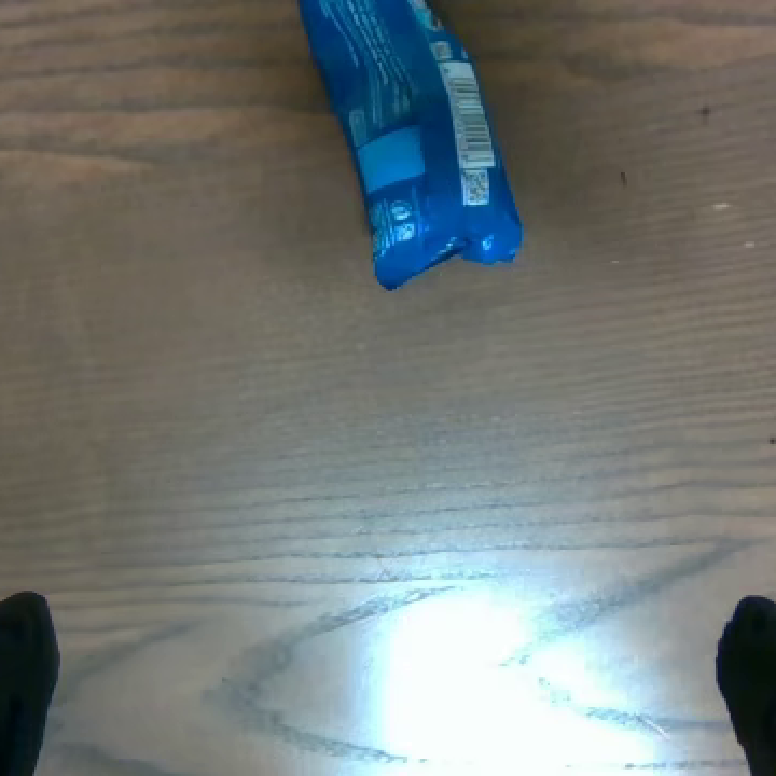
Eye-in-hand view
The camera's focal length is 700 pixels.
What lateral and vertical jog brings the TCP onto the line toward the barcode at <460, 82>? The lateral and vertical move bringing the gripper in line with the barcode at <460, 82> is 2.6 centimeters to the right and 6.2 centimeters up.
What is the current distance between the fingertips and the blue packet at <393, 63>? From the fingertips, the distance to the blue packet at <393, 63> comes to 19.8 centimeters.
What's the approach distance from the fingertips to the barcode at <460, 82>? Along where the gripper points, the separation between its tips and the barcode at <460, 82> is 18.3 centimeters.
